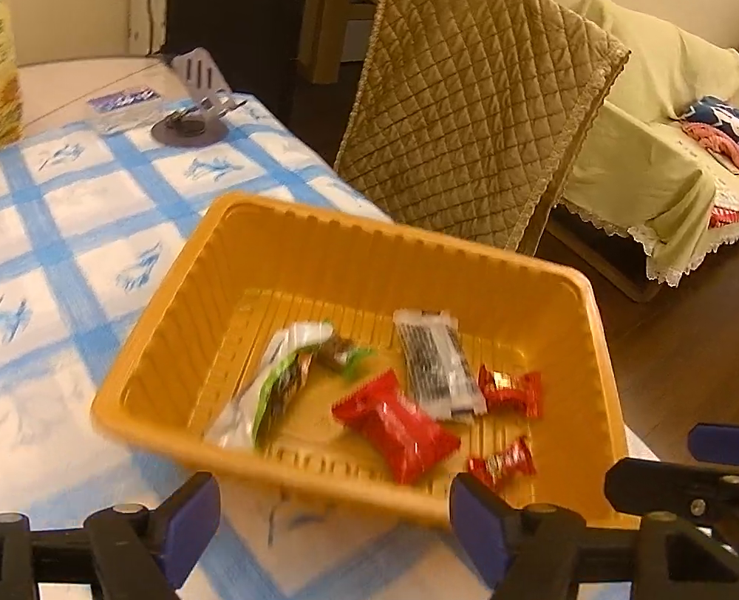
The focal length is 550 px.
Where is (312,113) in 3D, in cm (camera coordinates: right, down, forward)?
(-26.1, -89.8, 253.3)

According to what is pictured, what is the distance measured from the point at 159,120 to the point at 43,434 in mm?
425

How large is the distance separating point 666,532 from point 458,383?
0.855 feet

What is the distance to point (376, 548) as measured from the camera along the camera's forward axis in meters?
0.272

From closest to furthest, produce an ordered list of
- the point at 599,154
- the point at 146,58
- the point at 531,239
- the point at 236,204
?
the point at 236,204 → the point at 146,58 → the point at 531,239 → the point at 599,154

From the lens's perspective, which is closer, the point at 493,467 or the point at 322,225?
the point at 493,467

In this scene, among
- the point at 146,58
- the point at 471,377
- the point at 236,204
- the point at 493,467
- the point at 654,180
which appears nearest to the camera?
the point at 493,467

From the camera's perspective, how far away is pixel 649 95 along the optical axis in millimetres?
2099

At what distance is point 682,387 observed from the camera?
159.4 centimetres

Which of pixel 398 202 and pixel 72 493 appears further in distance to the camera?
pixel 398 202

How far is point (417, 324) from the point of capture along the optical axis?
0.378 metres

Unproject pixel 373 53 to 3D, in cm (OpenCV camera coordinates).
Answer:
(1.2, -44.0, 91.5)

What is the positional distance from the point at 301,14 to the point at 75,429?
3.230 feet

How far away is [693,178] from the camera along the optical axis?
149.7cm

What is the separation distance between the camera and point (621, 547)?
0.266 ft

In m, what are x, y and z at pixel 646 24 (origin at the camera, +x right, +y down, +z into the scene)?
(1.179, -1.183, 1.914)

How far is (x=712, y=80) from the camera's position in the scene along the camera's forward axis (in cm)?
245.5

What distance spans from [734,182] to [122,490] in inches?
101.67

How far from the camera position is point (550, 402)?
0.353m

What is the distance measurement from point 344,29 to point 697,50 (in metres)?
1.884

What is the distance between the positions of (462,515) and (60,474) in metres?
0.243

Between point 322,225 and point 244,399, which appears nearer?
point 244,399

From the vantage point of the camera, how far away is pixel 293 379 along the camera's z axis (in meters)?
0.320
